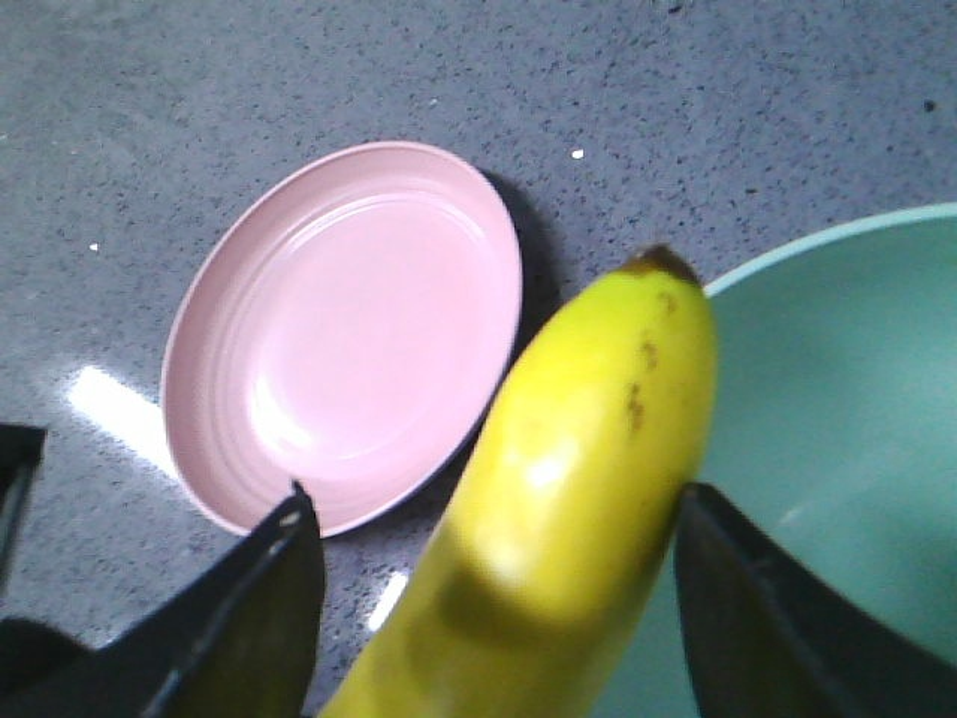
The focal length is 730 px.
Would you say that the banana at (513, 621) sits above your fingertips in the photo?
No.
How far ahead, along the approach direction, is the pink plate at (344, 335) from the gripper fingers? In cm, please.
Something like 24.7 centimetres.
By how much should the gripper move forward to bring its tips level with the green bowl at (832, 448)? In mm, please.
Looks like 103 millimetres.
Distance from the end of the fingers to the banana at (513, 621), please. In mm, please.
13 millimetres away.
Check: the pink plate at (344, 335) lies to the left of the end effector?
Yes
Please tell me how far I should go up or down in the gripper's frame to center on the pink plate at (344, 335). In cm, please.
Go 5.4 centimetres down.
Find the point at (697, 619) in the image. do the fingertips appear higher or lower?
In the image, the fingertips appear higher than the point at (697, 619).
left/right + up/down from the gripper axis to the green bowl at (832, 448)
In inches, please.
The gripper should go 4.3 inches to the right and 1.6 inches down.
